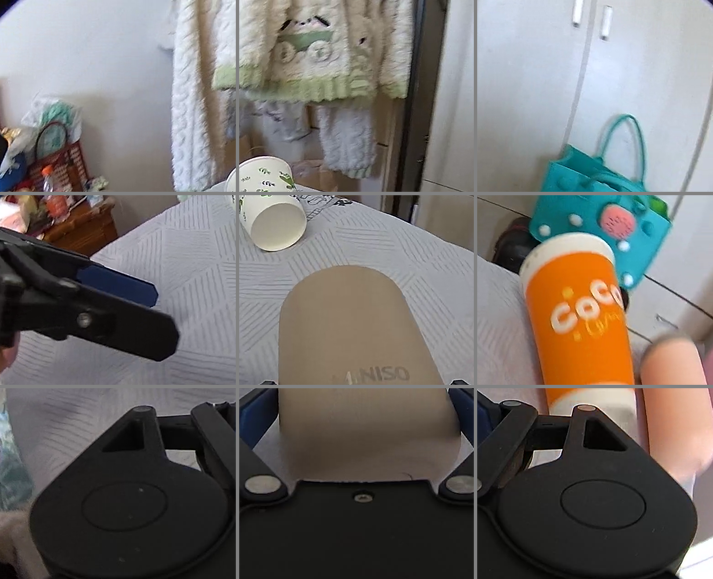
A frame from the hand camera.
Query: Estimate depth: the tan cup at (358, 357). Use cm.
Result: 11.7 centimetres
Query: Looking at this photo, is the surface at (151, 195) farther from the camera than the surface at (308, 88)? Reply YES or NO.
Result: YES
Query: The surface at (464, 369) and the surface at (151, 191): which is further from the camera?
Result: The surface at (151, 191)
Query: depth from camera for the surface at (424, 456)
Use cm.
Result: 10.0 centimetres
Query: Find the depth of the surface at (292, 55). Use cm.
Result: 55.6 centimetres
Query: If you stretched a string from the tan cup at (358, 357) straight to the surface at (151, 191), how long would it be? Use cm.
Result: 145.1 centimetres
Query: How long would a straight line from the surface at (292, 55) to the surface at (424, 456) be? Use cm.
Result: 71.3 centimetres
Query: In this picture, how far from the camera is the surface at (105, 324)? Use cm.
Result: 9.4 centimetres
